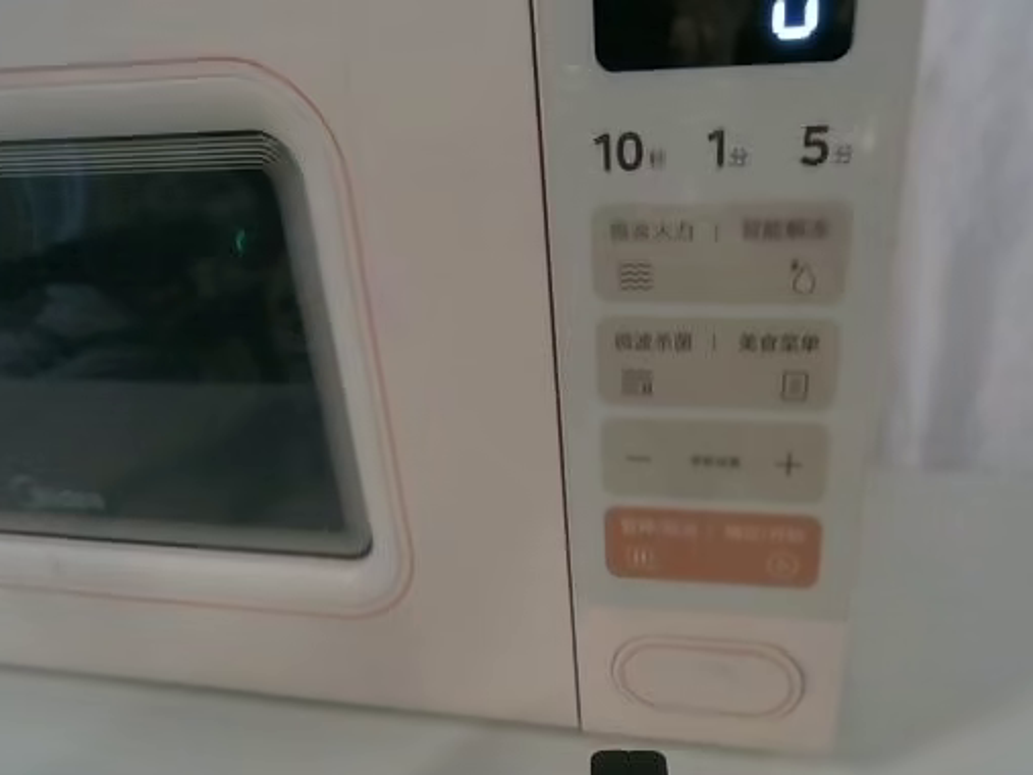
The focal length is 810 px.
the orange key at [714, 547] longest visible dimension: 5.8 cm
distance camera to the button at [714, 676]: 24.2 cm
